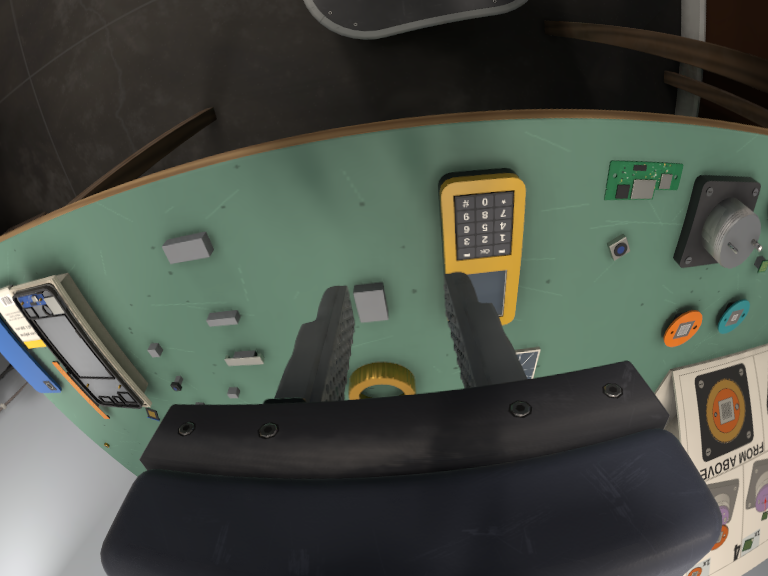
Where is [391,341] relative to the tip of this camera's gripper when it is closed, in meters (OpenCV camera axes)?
(0.000, 0.037, 0.127)

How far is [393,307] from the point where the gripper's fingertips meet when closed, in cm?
10.5

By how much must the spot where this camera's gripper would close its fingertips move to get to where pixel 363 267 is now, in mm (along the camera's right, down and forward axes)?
(-19, -18, 82)

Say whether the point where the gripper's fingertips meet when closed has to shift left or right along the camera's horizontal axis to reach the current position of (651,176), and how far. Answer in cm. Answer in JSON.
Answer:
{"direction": "right", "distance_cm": 17.0}

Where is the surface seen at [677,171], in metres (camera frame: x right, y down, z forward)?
(0.198, -0.079, 0.192)

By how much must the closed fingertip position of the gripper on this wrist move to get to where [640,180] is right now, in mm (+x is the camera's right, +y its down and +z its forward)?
(160, -74, 34)

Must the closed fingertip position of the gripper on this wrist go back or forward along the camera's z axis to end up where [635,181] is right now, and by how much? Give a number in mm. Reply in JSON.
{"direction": "forward", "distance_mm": 34}

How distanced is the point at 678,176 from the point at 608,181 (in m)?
0.061

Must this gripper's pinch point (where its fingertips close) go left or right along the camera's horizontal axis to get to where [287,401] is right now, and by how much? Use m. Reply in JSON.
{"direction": "left", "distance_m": 0.031}

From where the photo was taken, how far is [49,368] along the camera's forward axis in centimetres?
33.7

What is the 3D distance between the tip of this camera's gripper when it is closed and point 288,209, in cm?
9.8

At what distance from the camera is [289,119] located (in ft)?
3.076

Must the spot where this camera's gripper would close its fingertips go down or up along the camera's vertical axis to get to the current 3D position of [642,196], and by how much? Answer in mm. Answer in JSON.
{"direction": "up", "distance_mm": 66}

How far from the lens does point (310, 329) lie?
0.425 ft

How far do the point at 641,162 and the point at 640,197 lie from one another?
2.5cm

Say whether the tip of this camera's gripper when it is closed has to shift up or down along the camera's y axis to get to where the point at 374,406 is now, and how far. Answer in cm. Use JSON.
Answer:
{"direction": "down", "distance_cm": 1.9}

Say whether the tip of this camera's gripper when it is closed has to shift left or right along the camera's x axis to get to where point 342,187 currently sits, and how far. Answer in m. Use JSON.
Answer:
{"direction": "left", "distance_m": 0.030}

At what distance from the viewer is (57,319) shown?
9.65 inches

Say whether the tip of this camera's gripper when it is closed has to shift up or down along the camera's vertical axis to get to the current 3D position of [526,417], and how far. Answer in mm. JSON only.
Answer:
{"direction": "down", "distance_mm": 20}

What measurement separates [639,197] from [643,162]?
0.081ft
